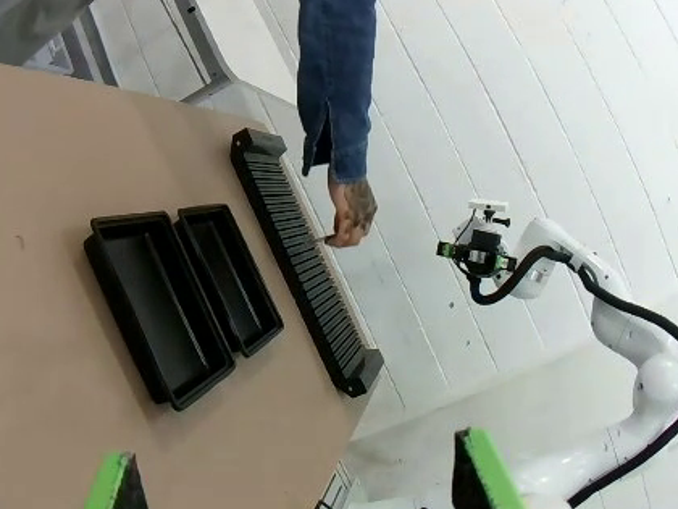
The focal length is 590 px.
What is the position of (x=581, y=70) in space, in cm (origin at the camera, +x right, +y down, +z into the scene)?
(87.0, -65.9, 190.2)

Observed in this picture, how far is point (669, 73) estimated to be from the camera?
181.7 cm

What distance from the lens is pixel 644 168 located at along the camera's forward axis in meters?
1.87

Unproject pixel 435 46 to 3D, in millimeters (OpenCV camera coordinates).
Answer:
(353, -759, 2025)

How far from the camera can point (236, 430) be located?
61.6 centimetres

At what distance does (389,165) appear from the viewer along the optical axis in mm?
2103

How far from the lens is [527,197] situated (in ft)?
6.53

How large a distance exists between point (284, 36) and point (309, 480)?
1845 millimetres

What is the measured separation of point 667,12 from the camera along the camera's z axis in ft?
5.89

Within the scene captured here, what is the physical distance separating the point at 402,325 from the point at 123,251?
166.7cm

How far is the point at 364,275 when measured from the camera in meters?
2.16

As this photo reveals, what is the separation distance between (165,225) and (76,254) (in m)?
0.13

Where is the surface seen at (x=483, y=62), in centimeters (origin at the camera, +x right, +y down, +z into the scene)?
(52.2, -69.0, 198.6)

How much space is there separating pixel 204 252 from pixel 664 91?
183.9 cm

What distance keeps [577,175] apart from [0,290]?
192.1 centimetres

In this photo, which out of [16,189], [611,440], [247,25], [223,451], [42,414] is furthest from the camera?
[247,25]

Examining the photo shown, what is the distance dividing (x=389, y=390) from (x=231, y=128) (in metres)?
1.43

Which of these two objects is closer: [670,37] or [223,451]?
[223,451]

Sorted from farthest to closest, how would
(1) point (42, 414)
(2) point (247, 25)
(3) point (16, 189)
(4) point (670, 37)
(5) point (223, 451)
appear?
1. (4) point (670, 37)
2. (2) point (247, 25)
3. (5) point (223, 451)
4. (3) point (16, 189)
5. (1) point (42, 414)

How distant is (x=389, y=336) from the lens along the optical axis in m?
2.16

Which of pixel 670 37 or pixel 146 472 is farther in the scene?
pixel 670 37

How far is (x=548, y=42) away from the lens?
1922mm

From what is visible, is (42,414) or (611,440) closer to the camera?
(42,414)
